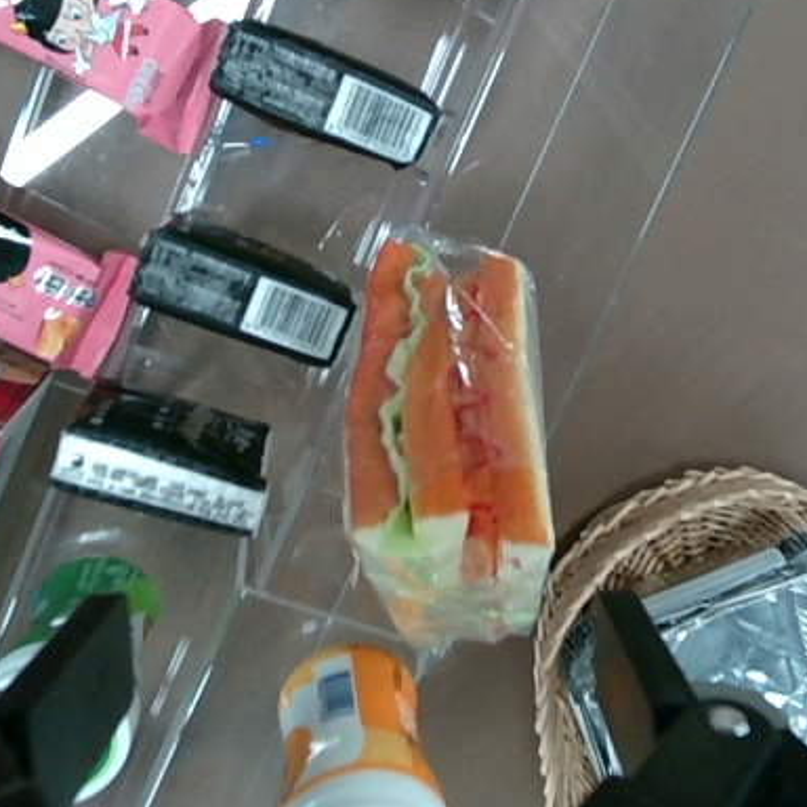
### Want to know: the sandwich at pixel (448, 429) or the orange-lidded bottle at pixel (356, 726), nearer the gripper tips? Tell me briefly.
Closest is the sandwich.

